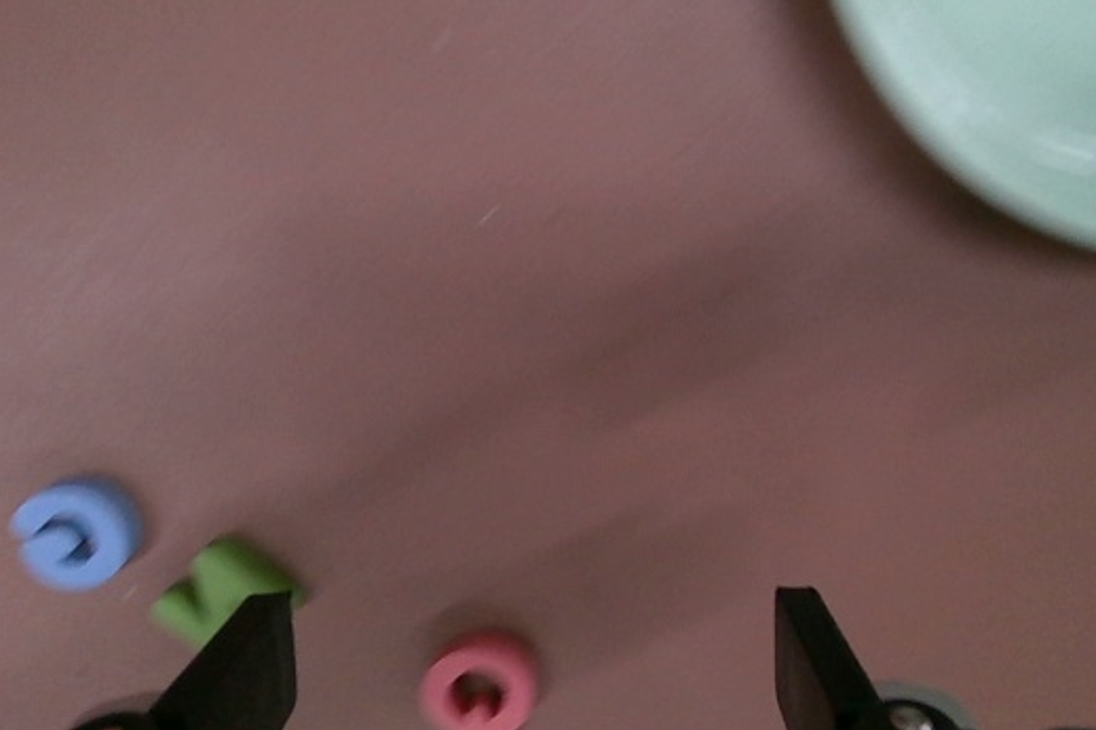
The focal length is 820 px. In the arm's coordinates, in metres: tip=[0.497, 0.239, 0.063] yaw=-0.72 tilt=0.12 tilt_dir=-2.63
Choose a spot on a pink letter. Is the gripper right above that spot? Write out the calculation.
Pink letter: pixel (480, 686)
Where the gripper would land: (556, 464)
Offset right in the image ≈ -0.025 m
Offset up in the image ≈ -0.073 m
Image right, in the arm's axes = (cos(yaw), sin(yaw)) = (cos(-0.72), sin(-0.72)) = (0.752, -0.659)
Image up, in the arm's axes = (-sin(yaw), cos(yaw)) = (0.659, 0.752)
Move = offset right * image right + offset up * image up = -0.025 * (0.752, -0.659) + (-0.073) * (0.659, 0.752) = (-0.067, -0.038) m
Target = tip + move = (0.497, 0.239) + (-0.067, -0.038) = (0.430, 0.201) m
Length of the move = sqrt((-0.067)^2 + (-0.038)^2) = 0.077 m
Lined up (within 0.02 m)? 0.077 >= 0.02, so no
